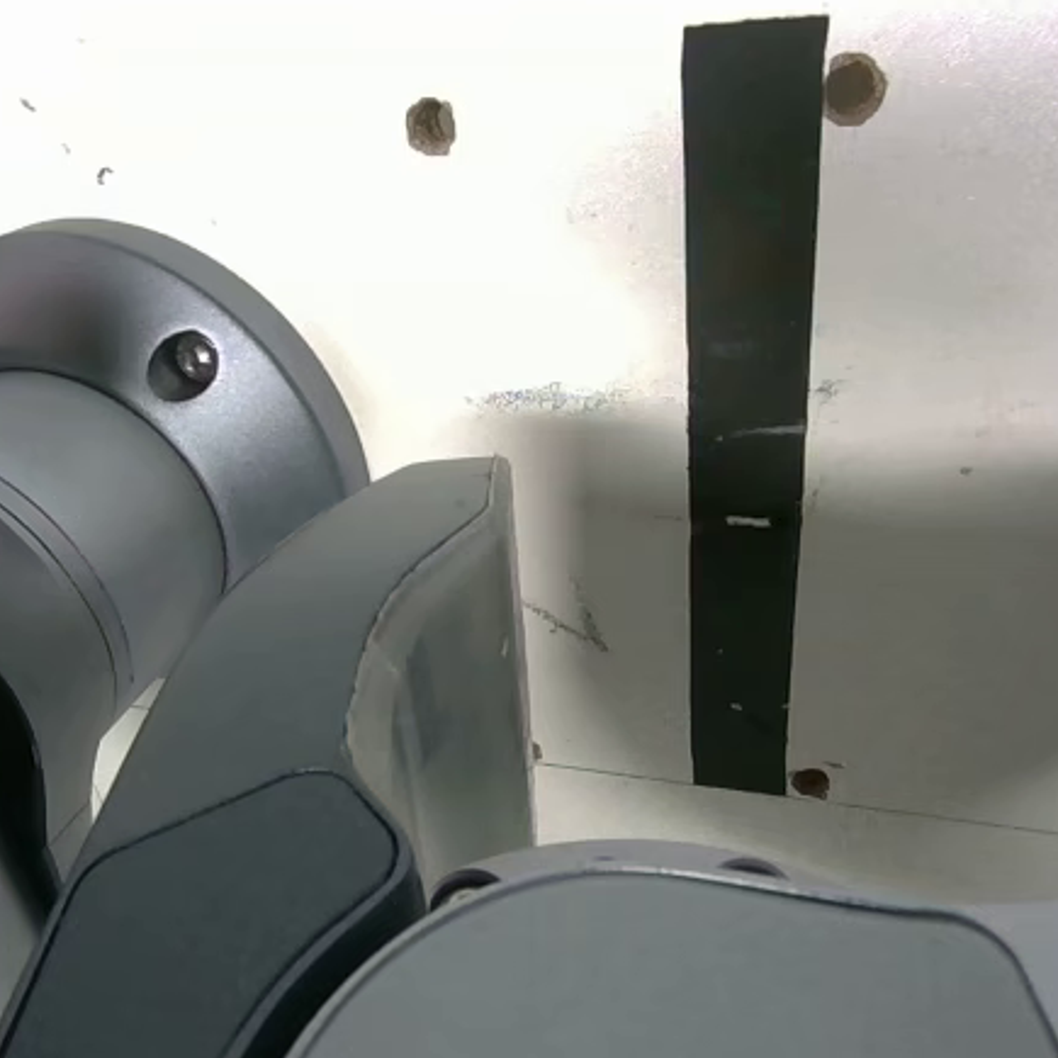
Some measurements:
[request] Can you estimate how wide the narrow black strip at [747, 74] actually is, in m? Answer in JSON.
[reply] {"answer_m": 0.019}
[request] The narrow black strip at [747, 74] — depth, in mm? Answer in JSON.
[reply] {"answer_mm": 136}
